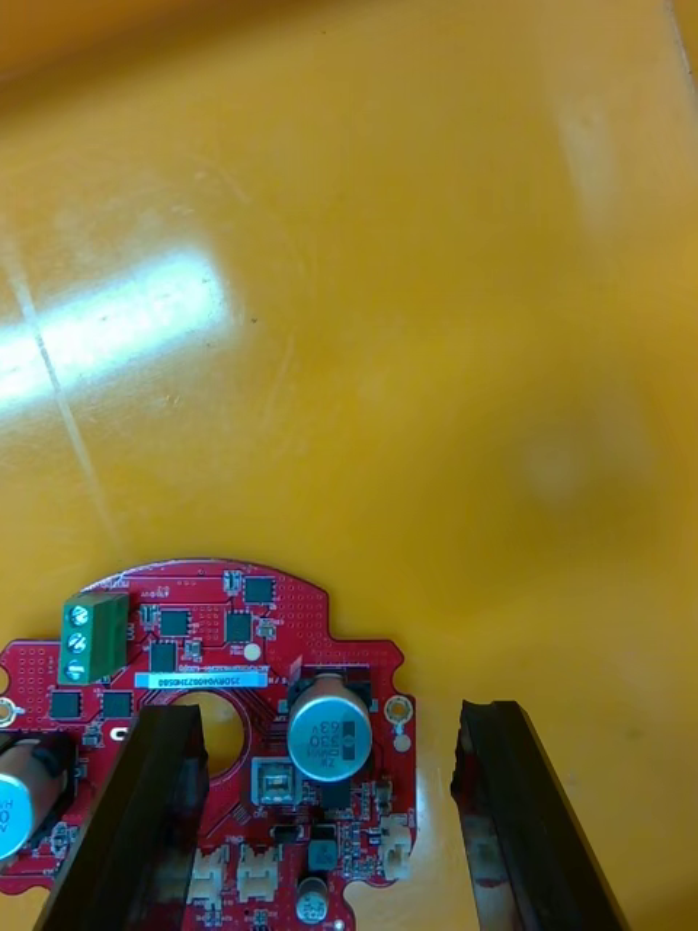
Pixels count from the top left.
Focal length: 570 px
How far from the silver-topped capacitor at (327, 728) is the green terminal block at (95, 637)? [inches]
I get 1.9in.
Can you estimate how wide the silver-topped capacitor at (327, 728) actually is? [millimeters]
Maybe 15mm.
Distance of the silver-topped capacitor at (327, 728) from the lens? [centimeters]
Roughly 10.6cm.
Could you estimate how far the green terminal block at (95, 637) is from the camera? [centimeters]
The green terminal block at (95, 637) sits about 11.0cm away.
